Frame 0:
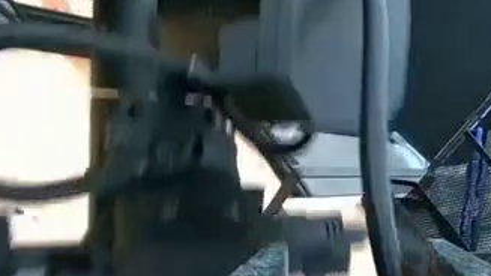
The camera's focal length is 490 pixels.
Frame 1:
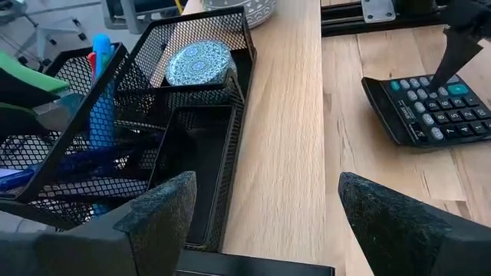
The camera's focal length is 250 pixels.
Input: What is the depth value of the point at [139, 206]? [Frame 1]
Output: 72 mm
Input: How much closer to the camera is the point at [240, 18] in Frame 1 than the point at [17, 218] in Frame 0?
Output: 214 mm
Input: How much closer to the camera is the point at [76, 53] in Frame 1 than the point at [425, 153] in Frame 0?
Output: 2695 mm
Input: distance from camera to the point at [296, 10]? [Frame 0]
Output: 142 mm
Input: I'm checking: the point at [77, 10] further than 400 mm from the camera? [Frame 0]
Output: Yes
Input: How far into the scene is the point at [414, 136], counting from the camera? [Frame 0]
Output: 2890 mm
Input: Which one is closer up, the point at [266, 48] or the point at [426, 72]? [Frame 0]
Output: The point at [266, 48]
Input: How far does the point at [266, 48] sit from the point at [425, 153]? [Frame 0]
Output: 2929 mm
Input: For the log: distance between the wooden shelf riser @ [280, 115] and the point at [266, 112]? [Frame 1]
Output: 13 mm
